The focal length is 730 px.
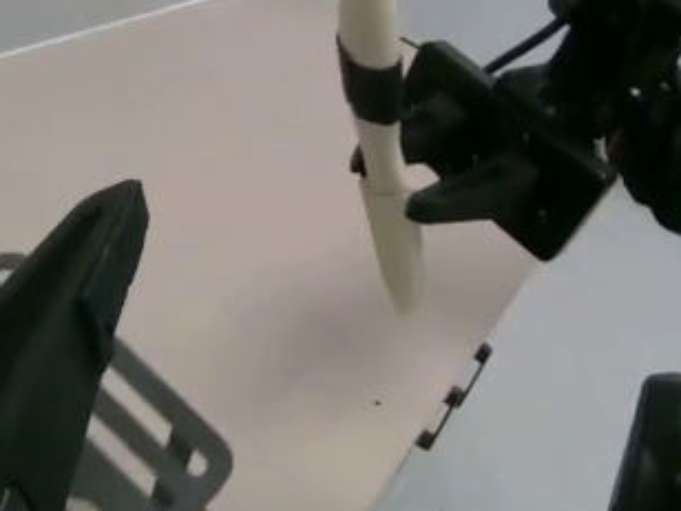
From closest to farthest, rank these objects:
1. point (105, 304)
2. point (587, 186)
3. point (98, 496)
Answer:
point (105, 304) < point (98, 496) < point (587, 186)

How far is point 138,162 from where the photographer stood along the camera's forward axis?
2.330 ft

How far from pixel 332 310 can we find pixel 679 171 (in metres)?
0.315

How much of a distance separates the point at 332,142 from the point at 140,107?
21.6 cm

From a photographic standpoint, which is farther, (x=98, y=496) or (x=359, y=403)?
(x=359, y=403)

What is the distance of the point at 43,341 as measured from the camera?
3.52 inches

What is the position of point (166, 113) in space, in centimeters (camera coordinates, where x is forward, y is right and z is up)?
(79.8, -18.8, 15.4)

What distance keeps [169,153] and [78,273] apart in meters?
0.661

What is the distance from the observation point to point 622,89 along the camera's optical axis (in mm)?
346

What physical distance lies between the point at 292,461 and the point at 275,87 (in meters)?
0.545

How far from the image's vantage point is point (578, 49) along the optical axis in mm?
340

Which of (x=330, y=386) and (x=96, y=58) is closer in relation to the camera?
(x=330, y=386)

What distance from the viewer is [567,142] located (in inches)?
13.56

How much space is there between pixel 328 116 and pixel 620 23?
1.958 feet

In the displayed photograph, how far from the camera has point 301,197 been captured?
0.744m

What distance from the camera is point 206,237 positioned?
0.652 m

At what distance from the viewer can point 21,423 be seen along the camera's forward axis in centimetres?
8.2

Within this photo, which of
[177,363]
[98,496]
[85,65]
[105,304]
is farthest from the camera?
[85,65]

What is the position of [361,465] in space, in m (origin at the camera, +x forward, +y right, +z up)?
(0.510, 0.015, -0.146)

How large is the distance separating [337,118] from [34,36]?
352 mm

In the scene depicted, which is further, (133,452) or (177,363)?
(177,363)

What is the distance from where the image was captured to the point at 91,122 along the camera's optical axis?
747mm

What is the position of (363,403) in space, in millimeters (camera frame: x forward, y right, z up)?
(553, 18, -112)
